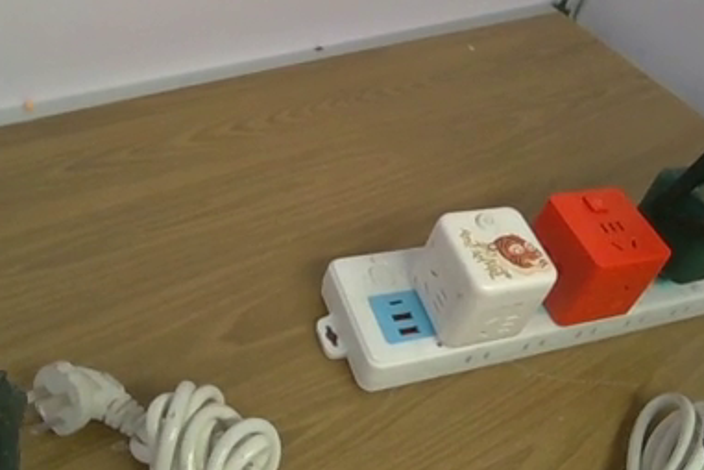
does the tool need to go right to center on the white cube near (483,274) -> yep
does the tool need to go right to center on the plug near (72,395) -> nope
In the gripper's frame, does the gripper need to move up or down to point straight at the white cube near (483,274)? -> Go down.
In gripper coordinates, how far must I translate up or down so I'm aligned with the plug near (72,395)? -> Move the gripper 0.180 m down.
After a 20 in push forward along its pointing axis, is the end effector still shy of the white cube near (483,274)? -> nope
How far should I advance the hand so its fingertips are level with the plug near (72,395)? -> Roughly 0.189 m ahead of the tips.
